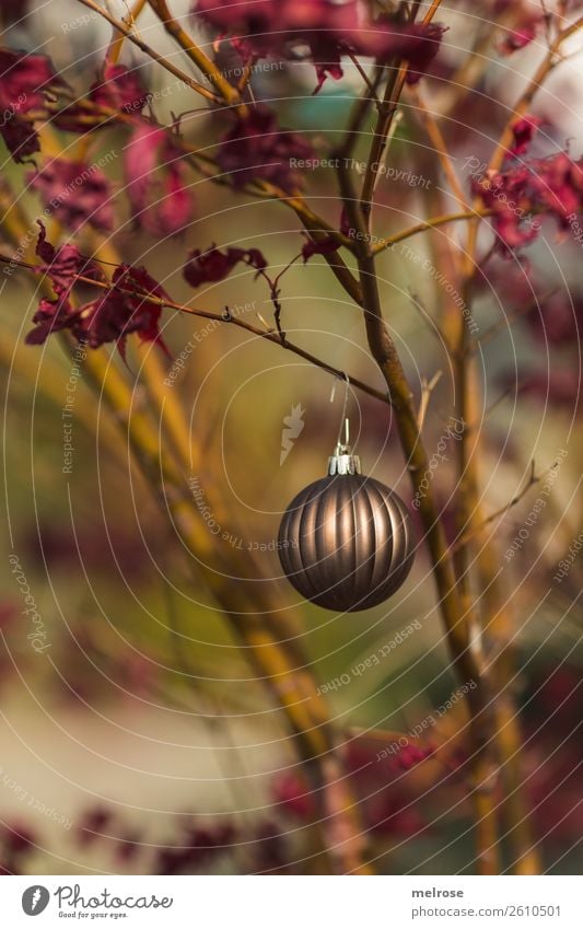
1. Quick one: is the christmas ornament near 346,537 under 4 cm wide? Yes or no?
no
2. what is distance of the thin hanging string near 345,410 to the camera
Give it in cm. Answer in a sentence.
The distance from the camera to the thin hanging string near 345,410 is 64.4 cm.
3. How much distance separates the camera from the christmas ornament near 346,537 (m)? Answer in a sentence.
Measured from the camera, the christmas ornament near 346,537 is 0.616 m away.
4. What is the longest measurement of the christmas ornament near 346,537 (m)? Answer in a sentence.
Physically, the christmas ornament near 346,537 is about 0.082 m in length.
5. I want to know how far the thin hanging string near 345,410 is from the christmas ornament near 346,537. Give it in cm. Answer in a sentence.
The 3D distance between the thin hanging string near 345,410 and the christmas ornament near 346,537 comes to 6.2 cm.
